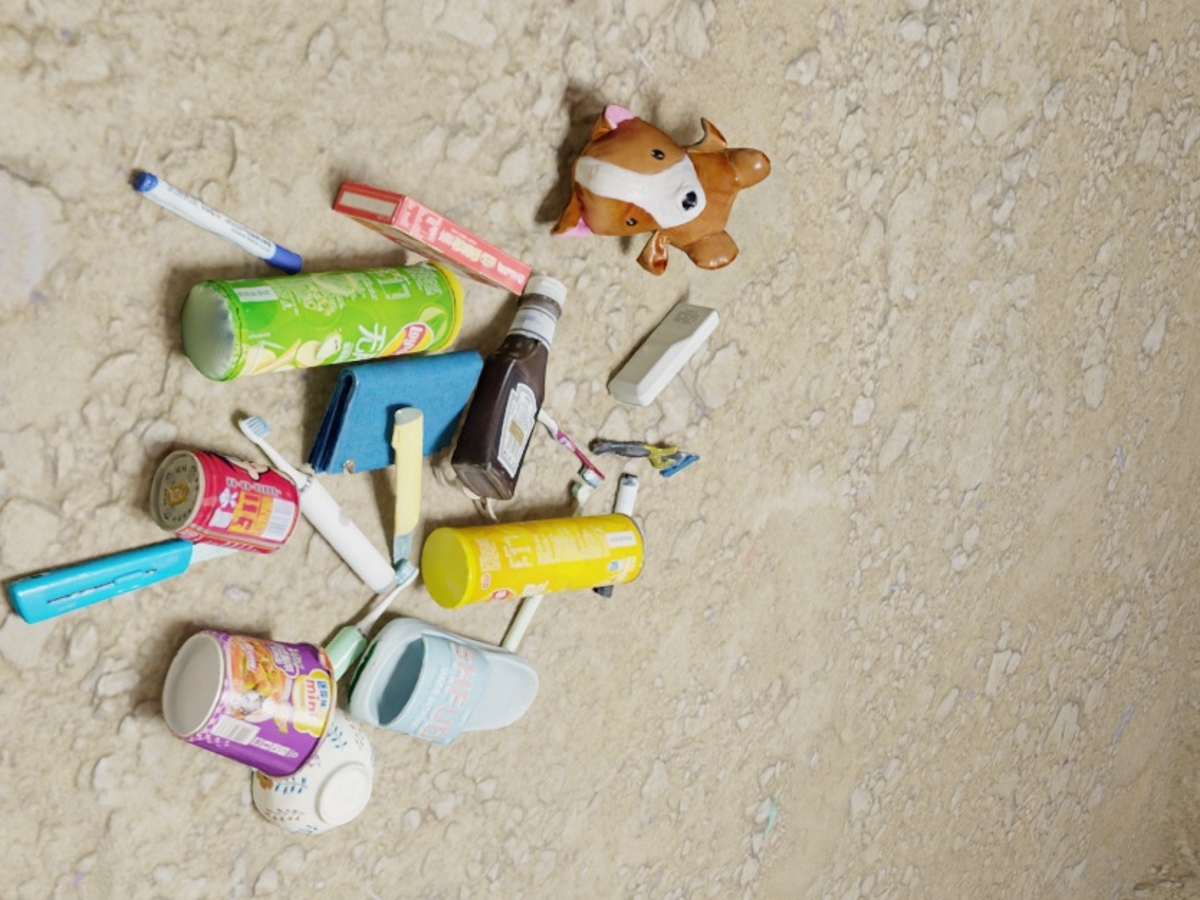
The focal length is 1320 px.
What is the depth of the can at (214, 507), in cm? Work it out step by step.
Edge pixels: (150, 483), (296, 522)
Physical size across the line of sight ≈ 11.1 cm
Apparent size = √((296 − 150)² + (522 − 483)²) = 151 px
Depth = focal length × physical size ÷ apparent size = 1320 × 11.1 ÷ 151 = 97.0 cm
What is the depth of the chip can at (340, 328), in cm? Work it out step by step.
Edge pixels: (181, 333), (463, 308)
Physical size across the line of sight ≈ 21.0 cm
Apparent size = √((463 − 181)² + (333 − 308)²) = 283 px
Depth = focal length × physical size ÷ apparent size = 1320 × 21.0 ÷ 283 = 98.0 cm
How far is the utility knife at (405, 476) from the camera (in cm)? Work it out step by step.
Edge pixels: (407, 406), (407, 561)
Physical size across the line of sight ≈ 12.7 cm
Apparent size = 561 − 406 = 155 px
Depth = focal length × physical size ÷ apparent size = 1320 × 12.7 ÷ 155 = 108.2 cm
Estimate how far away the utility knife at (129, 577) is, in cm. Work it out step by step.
Edge pixels: (22, 619), (235, 549)
Physical size across the line of sight ≈ 16.4 cm
Apparent size = √((235 − 22)² + (619 − 549)²) = 224 px
Depth = focal length × physical size ÷ apparent size = 1320 × 16.4 ÷ 224 = 96.6 cm
